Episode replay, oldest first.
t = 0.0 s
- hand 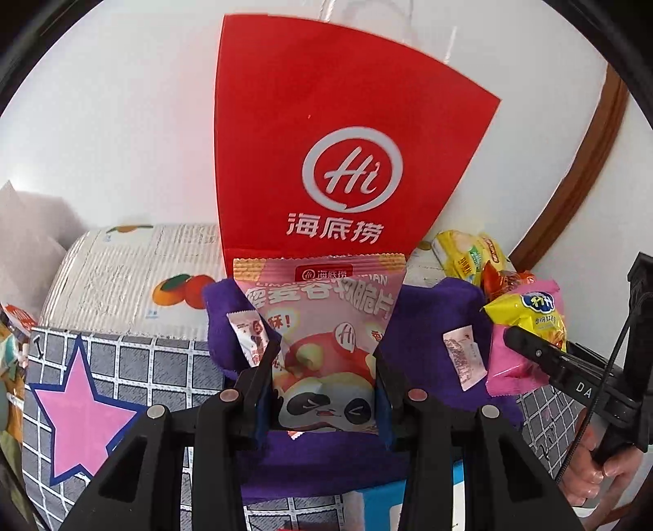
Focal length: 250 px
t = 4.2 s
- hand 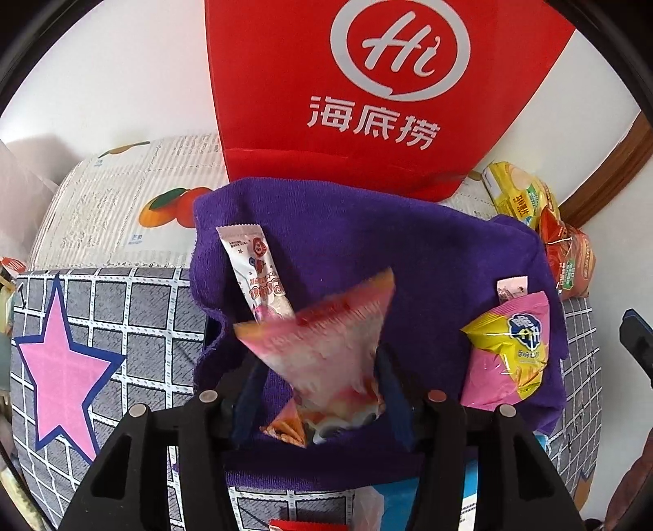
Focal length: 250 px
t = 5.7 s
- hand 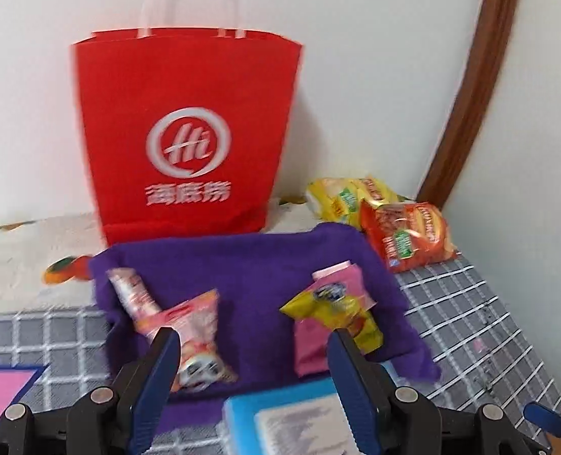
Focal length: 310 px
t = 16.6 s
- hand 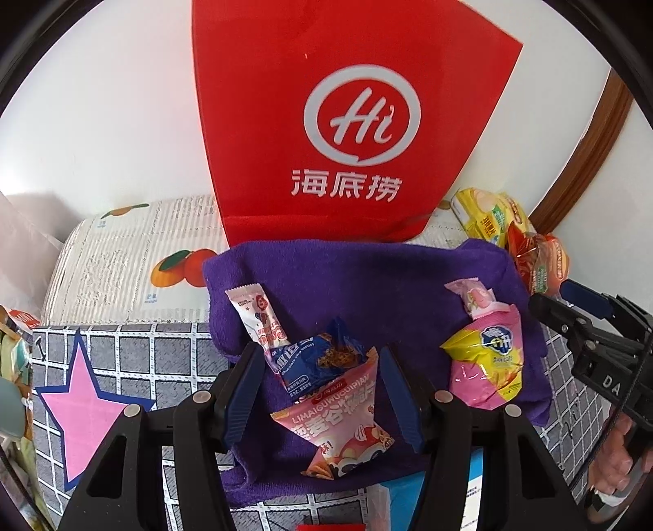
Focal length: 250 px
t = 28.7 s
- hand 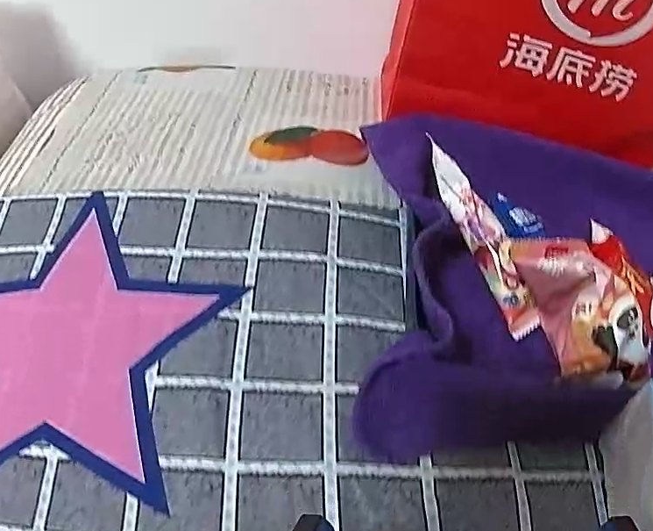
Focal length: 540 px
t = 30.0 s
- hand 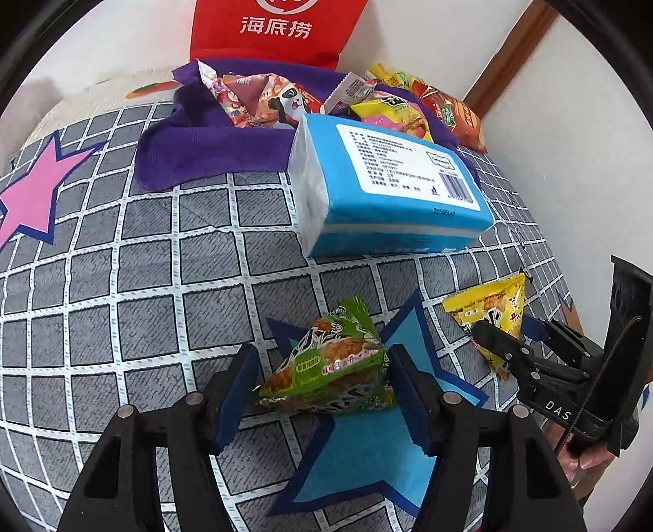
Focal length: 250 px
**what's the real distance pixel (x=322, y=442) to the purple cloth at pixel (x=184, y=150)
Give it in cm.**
20.0 centimeters

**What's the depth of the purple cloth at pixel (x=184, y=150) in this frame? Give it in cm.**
13.8 centimeters

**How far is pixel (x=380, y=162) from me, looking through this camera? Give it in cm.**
13.8 centimeters

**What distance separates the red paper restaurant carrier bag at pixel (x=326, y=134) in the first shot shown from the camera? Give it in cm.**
16.0 centimeters

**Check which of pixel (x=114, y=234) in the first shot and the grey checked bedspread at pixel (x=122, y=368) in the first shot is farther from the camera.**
pixel (x=114, y=234) in the first shot

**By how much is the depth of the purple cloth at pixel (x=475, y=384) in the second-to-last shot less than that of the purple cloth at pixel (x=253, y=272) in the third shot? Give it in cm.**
18.0 centimeters

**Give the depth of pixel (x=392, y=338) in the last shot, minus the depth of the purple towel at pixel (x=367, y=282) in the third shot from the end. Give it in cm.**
-8.8 centimeters

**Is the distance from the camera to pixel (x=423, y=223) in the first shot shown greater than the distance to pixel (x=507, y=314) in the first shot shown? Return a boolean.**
true

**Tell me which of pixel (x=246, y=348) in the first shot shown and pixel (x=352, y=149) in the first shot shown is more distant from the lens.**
pixel (x=246, y=348) in the first shot shown

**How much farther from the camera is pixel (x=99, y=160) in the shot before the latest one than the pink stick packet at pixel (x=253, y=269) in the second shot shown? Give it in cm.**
20.2 centimeters

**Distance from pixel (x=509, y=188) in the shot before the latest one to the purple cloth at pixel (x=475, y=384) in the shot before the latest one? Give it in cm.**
17.8 centimeters

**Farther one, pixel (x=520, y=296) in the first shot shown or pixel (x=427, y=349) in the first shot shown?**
pixel (x=427, y=349) in the first shot shown

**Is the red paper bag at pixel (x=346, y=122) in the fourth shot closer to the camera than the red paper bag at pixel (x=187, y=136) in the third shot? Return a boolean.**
true

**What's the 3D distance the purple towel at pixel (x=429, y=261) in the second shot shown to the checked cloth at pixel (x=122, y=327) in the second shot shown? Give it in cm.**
26.3 centimeters

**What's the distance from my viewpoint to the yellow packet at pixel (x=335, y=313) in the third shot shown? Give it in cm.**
30.9 centimeters

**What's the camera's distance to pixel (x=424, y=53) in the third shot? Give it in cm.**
47.7 centimeters

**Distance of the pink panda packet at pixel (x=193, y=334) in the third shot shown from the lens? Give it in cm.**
24.3 centimeters

